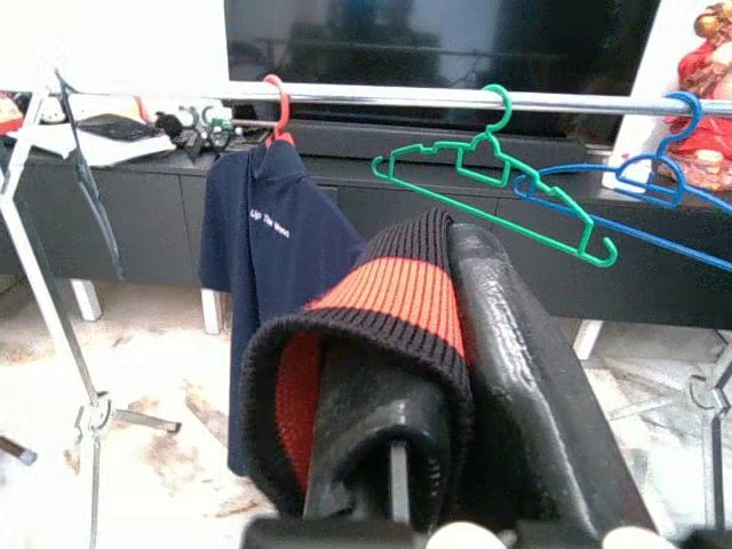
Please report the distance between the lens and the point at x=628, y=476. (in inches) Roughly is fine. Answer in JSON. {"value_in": 3}
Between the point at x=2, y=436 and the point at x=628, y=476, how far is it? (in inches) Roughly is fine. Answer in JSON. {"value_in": 54}
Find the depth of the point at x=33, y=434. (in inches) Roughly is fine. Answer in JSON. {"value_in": 44}
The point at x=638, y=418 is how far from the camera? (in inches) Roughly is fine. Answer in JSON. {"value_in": 50}
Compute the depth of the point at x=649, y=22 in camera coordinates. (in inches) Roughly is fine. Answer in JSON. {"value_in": 44}
